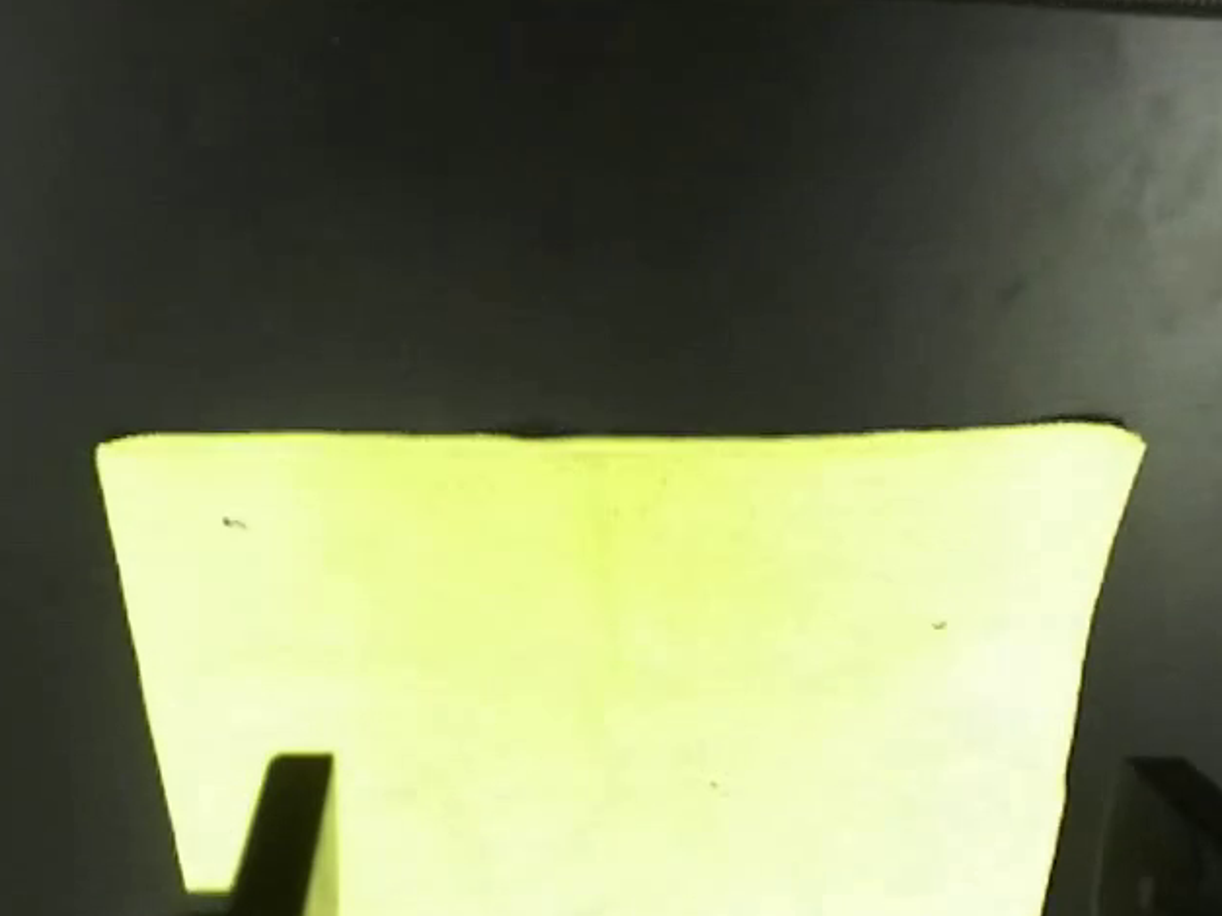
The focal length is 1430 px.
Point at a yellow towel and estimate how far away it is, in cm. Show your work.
Location: (677, 663)
Edges: (158, 752), (1068, 740)
Apparent span = sqrt((1068 - 158)^2 + (752 - 740)^2) = 910 px
Physical span ≈ 35.8 cm
Depth = focal length * physical span / apparent span = 1430 * 35.8 / 910 = 56.3 cm
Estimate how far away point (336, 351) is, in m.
0.48
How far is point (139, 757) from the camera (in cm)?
57.7
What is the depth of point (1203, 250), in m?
0.45
